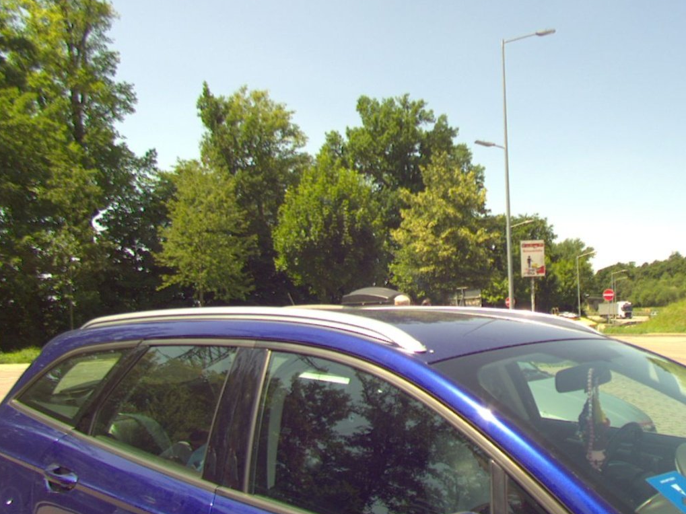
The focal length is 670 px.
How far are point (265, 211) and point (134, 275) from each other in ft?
49.4

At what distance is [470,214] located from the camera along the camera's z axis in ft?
79.3

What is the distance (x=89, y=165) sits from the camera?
3686 cm

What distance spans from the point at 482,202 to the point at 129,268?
2491 centimetres

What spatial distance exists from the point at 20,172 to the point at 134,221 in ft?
37.4

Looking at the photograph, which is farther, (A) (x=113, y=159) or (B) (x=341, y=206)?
(A) (x=113, y=159)

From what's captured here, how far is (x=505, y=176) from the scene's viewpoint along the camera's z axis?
26893mm

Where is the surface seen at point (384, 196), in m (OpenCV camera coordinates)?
(4.38, -5.96, 69.46)

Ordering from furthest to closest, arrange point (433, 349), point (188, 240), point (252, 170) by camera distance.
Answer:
point (252, 170), point (188, 240), point (433, 349)

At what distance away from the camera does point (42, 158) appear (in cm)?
3409

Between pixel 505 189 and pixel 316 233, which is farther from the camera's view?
pixel 316 233

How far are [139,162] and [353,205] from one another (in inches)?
664

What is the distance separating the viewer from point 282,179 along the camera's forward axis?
52245mm

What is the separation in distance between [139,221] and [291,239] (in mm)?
9830

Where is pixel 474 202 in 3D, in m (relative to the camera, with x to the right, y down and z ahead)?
(4.78, -1.92, 24.05)

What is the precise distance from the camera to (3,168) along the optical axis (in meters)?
30.3

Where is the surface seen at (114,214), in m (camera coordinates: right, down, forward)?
(-12.68, -2.25, 39.45)

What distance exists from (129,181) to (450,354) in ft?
139

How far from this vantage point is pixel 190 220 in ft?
102

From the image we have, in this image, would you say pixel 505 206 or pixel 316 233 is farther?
pixel 316 233

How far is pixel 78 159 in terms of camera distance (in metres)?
33.6

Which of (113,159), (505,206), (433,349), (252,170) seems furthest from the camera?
(252,170)

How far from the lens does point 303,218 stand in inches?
1396
